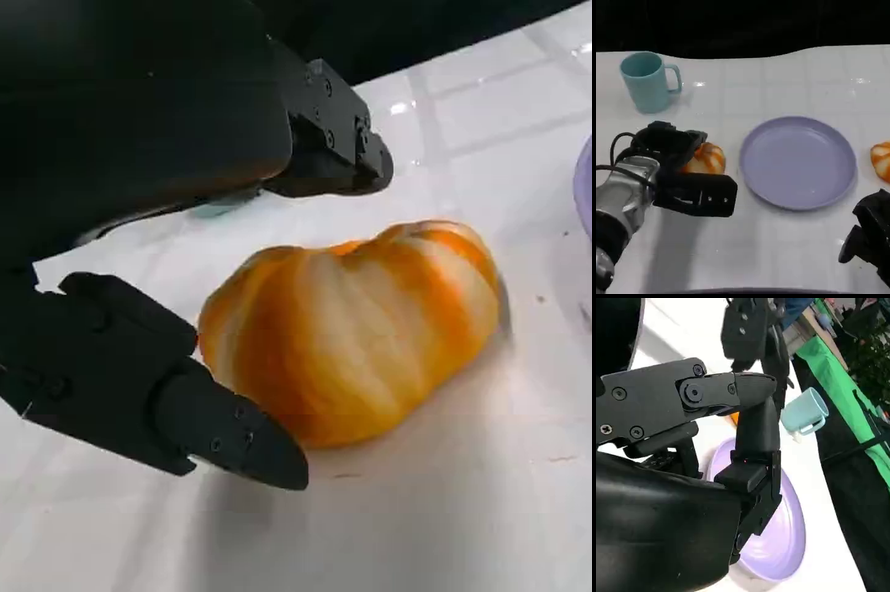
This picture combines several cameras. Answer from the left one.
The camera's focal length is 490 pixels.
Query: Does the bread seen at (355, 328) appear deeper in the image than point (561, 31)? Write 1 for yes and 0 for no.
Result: 0
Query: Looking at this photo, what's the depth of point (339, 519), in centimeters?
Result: 13.6 cm
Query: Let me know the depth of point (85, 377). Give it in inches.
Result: 3.3 in
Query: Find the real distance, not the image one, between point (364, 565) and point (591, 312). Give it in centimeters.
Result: 10.6 cm
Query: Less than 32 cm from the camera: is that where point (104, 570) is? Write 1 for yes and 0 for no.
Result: 1
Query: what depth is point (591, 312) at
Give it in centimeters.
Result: 15.6 cm
